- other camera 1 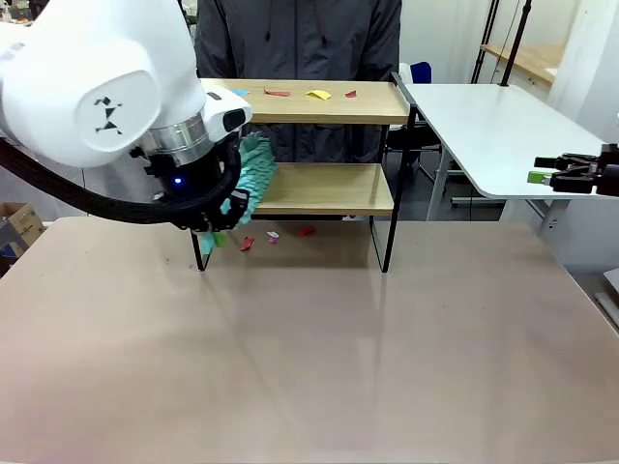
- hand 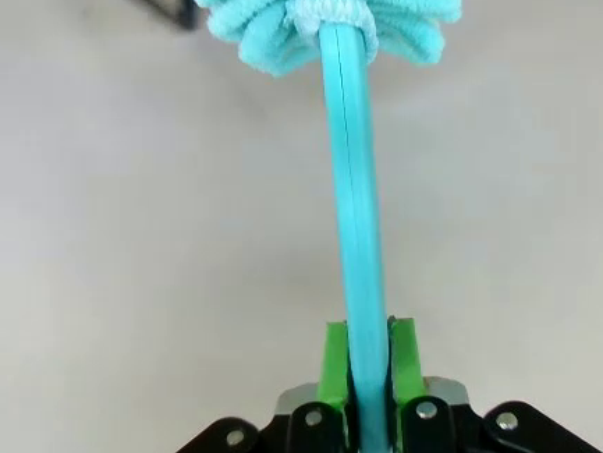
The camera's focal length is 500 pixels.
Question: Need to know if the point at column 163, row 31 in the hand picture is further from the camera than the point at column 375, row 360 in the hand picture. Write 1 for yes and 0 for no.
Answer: 1

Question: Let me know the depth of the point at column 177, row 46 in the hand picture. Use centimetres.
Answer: 34.3 cm from the camera.

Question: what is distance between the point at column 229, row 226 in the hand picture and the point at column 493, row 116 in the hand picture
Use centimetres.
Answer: Around 20.7 cm, point to point.

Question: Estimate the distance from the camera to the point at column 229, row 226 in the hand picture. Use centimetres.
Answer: Roughly 36.1 cm.

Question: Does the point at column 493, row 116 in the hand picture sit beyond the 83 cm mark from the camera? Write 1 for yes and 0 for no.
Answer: 0

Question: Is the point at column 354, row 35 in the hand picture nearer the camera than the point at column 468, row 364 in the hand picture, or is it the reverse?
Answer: It's the point at column 354, row 35 in the hand picture.

